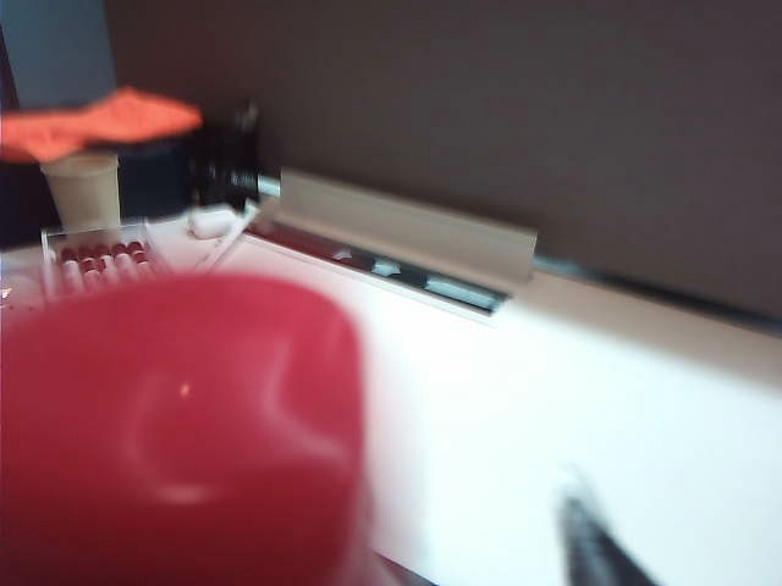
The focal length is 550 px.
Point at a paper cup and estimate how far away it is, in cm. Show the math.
Position in the image: (82, 180)
Endpoints: (78, 154), (83, 227)
Size in the image = √((83 - 78)² + (227 - 154)²) = 73 px
True size ≈ 8.2 cm
Depth = focal length · true size / size in the image = 550 · 8.2 / 73 = 61.8 cm
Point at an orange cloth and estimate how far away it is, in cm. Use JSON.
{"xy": [131, 116], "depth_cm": 71.2}
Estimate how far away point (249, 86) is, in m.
0.764
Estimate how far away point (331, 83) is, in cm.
68.4
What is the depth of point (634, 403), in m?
0.421
